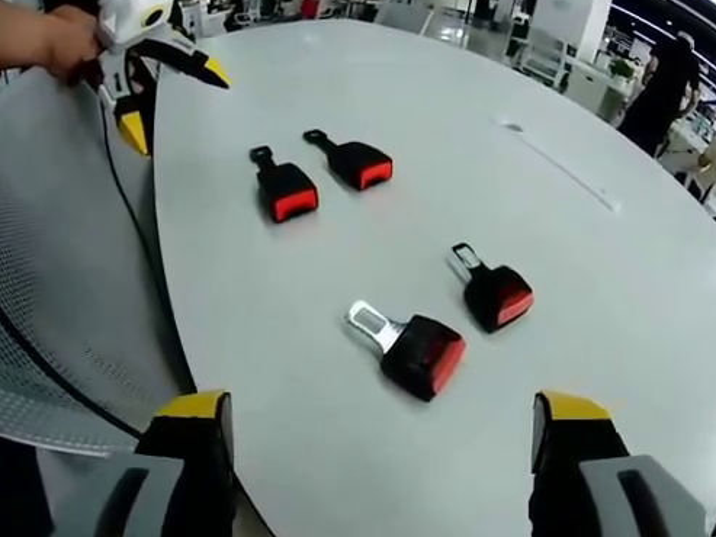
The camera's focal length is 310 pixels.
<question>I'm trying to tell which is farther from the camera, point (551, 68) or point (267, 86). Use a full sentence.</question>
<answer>Checking point (551, 68) against point (267, 86), the farther from the camera turns out to be point (551, 68).</answer>
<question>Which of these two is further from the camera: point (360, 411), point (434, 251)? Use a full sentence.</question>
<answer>Of the pair point (360, 411) and point (434, 251), the one farther out is point (434, 251).</answer>
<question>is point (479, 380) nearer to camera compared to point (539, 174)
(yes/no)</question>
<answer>yes</answer>
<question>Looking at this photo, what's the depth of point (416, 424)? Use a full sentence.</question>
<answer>Point (416, 424) appears at a camera distance of 7.5 inches.</answer>
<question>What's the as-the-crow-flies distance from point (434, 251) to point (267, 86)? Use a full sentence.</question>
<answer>A straight line from point (434, 251) to point (267, 86) would be 21.8 inches long.</answer>
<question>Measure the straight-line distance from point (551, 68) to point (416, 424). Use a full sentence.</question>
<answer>Between point (551, 68) and point (416, 424), the distance is 172.6 inches.</answer>
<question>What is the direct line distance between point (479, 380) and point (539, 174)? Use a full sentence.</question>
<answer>Measured in 3D, the distance from point (479, 380) to point (539, 174) is 15.2 inches.</answer>
